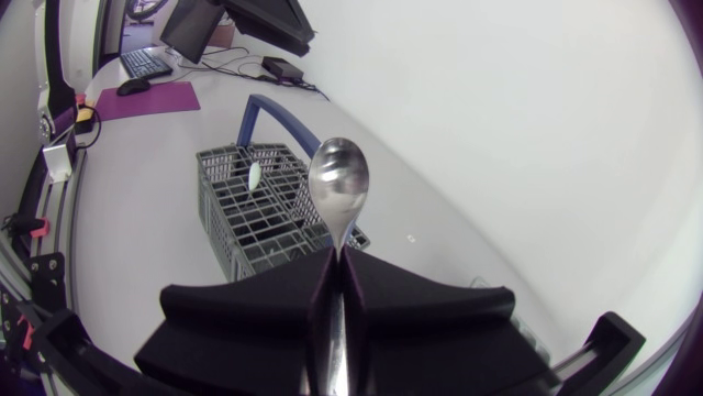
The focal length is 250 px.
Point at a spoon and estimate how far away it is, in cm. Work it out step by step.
Position in the image: (337, 176)
Edge pixels: (312, 199), (365, 199)
Span in the image = 365 − 312 = 53 px
Actual span ≈ 2.3 cm
Distance = focal length × actual span / span in the image = 250 × 2.3 / 53 = 10.8 cm
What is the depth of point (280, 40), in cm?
17.7
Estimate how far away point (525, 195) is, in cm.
54.5
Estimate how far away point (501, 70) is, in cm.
53.2
